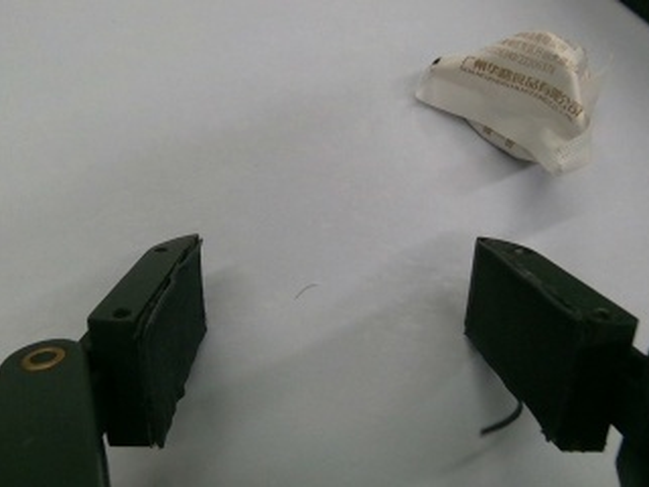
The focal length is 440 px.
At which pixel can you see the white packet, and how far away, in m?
(520,96), 0.115 m
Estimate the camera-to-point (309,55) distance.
0.139 m.
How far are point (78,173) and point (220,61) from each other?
0.055 m.
